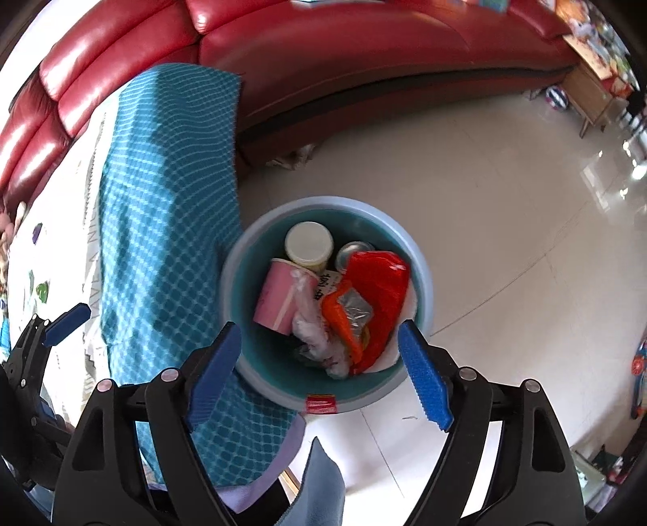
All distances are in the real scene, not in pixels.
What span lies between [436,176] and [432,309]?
0.642 meters

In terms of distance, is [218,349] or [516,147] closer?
[218,349]

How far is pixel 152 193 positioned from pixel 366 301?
26.9 cm

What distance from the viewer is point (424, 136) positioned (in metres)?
0.750

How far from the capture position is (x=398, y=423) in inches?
21.88

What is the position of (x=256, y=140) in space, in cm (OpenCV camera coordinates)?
(-15.9, -30.0, 55.6)

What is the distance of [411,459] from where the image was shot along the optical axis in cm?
51.6

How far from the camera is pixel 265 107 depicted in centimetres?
44.7

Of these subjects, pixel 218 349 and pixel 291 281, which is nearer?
pixel 218 349

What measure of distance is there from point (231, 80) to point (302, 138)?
0.941 feet

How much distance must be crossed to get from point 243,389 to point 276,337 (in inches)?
5.04

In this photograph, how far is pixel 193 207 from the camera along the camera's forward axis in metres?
0.240

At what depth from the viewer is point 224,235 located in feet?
1.014

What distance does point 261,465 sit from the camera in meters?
0.173

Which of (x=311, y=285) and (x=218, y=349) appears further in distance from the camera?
(x=311, y=285)

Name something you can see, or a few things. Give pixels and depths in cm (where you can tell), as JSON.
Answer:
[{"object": "white-lidded jar", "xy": [309, 243], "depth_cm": 29.0}, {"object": "teal checked cloth", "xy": [170, 194], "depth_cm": 22.1}, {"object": "round blue trash bin", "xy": [421, 279], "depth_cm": 23.8}, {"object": "orange wrapper", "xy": [348, 312], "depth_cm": 27.4}, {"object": "can", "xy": [356, 249]}, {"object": "red bag", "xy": [380, 279], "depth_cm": 28.0}]

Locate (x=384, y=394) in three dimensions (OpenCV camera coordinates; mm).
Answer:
(63, 131, 213)

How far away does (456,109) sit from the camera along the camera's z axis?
2.498 feet
